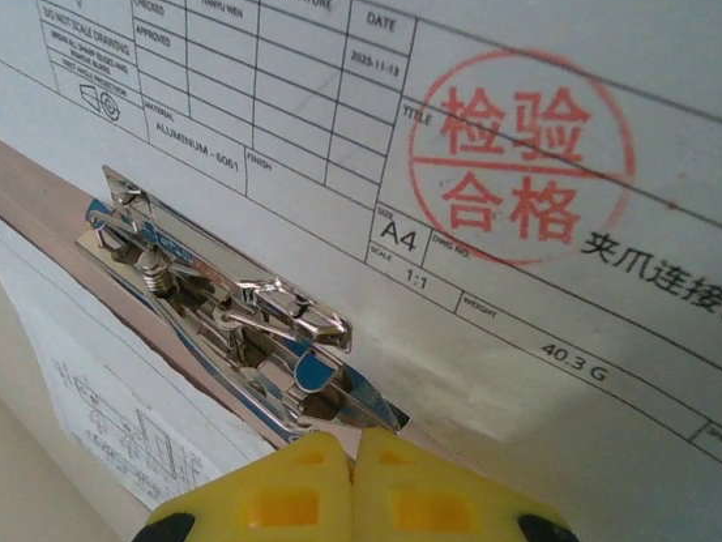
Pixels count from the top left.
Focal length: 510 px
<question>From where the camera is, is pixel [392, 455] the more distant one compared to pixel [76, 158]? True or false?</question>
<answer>false</answer>
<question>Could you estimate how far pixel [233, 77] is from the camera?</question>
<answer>The camera is 75 mm from pixel [233, 77].</answer>
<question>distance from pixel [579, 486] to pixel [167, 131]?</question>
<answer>The distance is about 90 mm.</answer>
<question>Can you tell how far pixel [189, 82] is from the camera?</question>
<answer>Depth: 82 mm.</answer>
